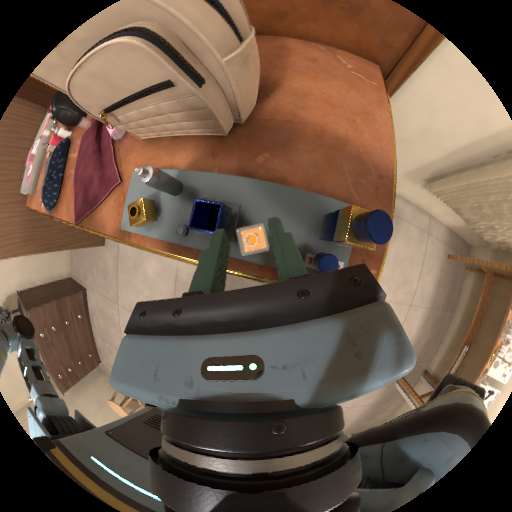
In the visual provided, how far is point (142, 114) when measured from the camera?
134mm

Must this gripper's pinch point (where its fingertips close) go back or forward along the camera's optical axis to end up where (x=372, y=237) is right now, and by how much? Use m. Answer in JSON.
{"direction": "back", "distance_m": 0.043}

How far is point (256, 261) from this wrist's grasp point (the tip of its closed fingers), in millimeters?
81

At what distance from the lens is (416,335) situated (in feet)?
3.277

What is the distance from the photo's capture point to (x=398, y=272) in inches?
37.92

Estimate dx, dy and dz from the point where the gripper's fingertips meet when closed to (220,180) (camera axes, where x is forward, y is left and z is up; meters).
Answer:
(0.067, 0.041, 0.082)

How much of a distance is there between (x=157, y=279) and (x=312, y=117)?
125.0 centimetres

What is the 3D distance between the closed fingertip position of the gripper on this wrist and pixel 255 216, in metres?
0.076

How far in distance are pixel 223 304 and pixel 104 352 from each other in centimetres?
244.5

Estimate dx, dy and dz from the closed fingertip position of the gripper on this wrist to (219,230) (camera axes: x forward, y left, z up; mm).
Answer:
(-8, 24, 1)

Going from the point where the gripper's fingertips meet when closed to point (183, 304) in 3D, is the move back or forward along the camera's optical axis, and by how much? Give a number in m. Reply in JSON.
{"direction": "back", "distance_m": 0.084}

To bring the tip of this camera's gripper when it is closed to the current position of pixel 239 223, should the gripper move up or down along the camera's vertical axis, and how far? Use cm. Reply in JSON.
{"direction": "up", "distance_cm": 2.2}

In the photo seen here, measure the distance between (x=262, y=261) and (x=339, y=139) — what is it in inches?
8.89

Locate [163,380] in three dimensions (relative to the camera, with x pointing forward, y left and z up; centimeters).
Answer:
(4.0, 2.9, -4.0)

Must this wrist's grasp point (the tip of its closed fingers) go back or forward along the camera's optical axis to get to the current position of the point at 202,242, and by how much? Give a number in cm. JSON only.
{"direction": "forward", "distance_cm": 7.9}

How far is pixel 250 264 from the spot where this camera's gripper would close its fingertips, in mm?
95

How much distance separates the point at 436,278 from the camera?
931 millimetres

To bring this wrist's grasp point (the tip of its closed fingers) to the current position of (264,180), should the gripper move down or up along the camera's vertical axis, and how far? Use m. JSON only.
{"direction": "up", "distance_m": 0.084}

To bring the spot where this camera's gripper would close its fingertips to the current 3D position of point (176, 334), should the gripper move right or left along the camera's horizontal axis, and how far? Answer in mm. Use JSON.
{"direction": "left", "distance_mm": 23}

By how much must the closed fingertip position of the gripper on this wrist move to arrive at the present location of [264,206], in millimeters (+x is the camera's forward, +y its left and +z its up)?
(67, -18, 44)
